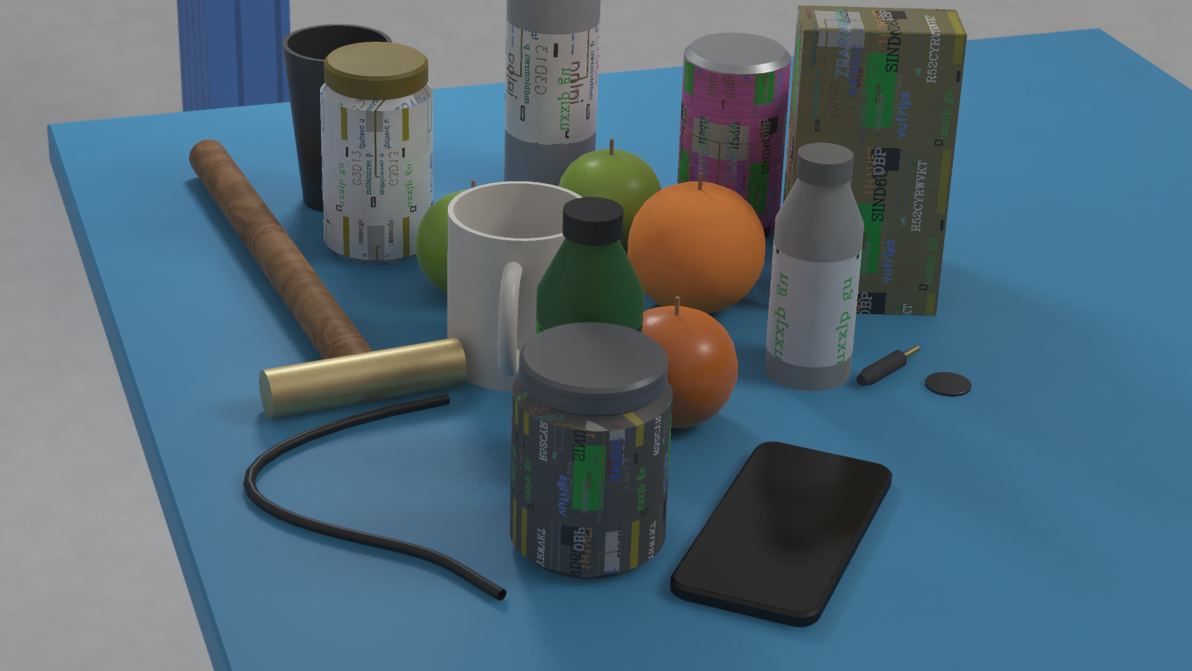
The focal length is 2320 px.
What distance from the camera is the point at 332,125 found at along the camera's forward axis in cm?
138.5

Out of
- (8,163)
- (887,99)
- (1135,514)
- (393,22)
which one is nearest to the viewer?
(1135,514)

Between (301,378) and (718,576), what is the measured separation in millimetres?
268

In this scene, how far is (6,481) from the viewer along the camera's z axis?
9.148ft

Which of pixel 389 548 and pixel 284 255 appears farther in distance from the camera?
pixel 284 255

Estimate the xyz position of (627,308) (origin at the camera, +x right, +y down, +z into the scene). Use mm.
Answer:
(15, -13, 1150)

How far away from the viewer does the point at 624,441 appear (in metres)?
1.08

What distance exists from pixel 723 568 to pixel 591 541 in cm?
6.7

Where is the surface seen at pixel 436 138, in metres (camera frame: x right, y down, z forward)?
(-0.110, -0.136, 1.604)

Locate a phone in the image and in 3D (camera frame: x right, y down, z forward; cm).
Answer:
(782, 534), at (9.2, 9.8, 114.7)

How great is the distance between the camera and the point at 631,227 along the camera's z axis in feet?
4.49

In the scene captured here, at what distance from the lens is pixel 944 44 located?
1.31 m

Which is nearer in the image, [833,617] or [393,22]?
[833,617]

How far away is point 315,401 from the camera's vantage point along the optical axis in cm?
124.5

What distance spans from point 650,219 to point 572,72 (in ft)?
0.56

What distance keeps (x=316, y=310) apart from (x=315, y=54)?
24.2cm

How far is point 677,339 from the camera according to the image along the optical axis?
122.0cm

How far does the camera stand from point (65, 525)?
8.875 feet
